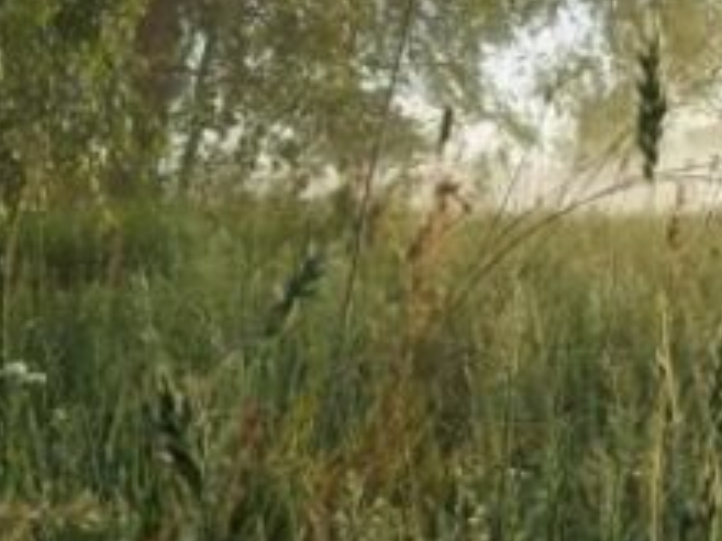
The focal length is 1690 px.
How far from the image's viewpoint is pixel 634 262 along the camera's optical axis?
770 centimetres

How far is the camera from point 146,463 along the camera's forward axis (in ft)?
11.2

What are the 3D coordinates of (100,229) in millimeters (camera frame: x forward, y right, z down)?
(7932, -1222, -194)

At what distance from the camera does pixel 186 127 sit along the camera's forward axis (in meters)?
11.9

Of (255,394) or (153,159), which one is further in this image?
(153,159)

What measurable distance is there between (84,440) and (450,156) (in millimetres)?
1762

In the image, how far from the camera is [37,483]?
10.6ft

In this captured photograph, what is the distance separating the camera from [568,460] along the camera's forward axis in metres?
3.47

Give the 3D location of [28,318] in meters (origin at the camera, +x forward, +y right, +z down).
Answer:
(5.26, -1.04, 0.15)

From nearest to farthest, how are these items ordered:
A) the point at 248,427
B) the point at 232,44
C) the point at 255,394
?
the point at 248,427
the point at 255,394
the point at 232,44

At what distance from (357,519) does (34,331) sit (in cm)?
262

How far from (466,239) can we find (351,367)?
4.75 metres

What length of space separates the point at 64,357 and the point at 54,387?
21.0 inches

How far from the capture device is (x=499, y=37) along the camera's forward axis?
20191mm

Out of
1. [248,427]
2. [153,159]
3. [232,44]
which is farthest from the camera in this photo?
[232,44]

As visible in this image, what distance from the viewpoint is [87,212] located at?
9.08m

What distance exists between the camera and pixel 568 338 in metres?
5.05

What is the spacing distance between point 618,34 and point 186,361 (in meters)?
15.3

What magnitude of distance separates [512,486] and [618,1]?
16734mm

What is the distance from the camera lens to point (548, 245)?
8143 millimetres

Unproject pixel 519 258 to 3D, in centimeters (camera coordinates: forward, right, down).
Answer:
(686, 64, -5)
